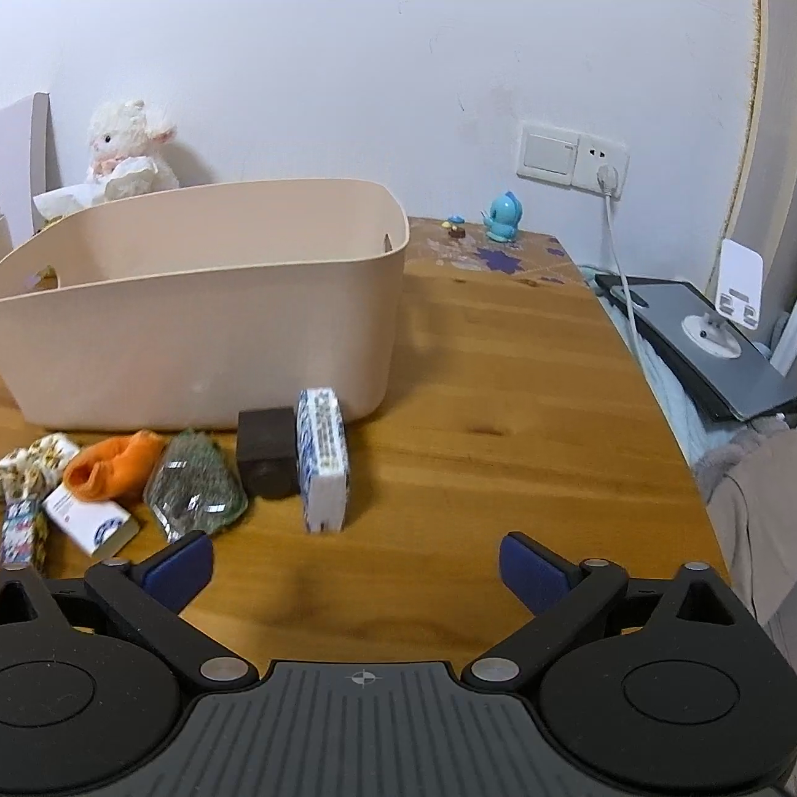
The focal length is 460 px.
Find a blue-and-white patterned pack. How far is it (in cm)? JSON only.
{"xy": [322, 454], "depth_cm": 21.2}
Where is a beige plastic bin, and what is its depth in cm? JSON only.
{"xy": [196, 307], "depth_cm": 21.0}
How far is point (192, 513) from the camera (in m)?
0.221
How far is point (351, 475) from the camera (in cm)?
26.4
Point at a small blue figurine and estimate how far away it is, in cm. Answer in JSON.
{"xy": [504, 218], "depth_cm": 54.9}
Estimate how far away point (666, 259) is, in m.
0.612
